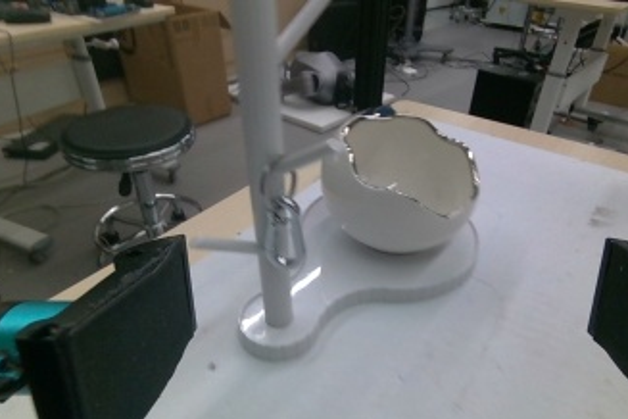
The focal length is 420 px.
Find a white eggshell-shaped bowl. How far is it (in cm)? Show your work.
Pixel: (402, 177)
Opposite edges: (323, 184), (477, 184)
Size in the image = 477 - 323 = 154 px
Real size: about 13.2 cm
Depth = focal length * real size / size in the image = 420 * 13.2 / 154 = 36.0 cm
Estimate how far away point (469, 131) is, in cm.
63.4
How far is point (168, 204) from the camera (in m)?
1.33
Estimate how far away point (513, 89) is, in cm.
207.3
